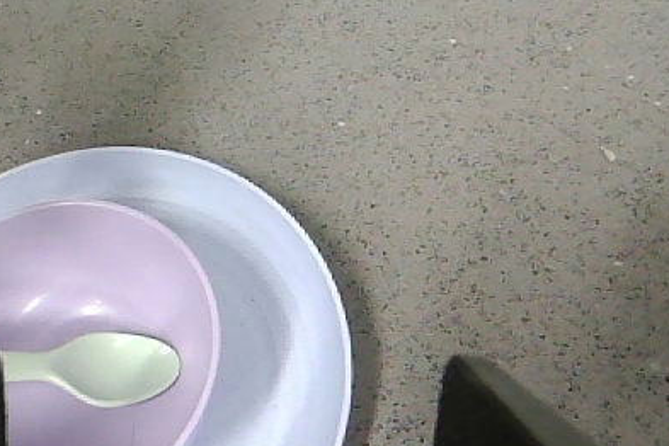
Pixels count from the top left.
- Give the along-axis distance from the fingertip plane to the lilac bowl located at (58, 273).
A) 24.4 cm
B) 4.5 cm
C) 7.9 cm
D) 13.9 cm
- A)
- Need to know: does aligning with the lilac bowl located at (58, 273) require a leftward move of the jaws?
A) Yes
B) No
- A)
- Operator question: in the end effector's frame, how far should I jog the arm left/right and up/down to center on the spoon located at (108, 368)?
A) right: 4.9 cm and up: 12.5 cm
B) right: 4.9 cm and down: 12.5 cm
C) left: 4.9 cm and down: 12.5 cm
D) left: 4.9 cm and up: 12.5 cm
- C)
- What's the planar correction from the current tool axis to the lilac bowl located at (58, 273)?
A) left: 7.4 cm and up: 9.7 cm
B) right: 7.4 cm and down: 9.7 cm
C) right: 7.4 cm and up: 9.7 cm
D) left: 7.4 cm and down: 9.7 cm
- D)
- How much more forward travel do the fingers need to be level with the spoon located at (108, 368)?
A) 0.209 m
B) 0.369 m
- A)
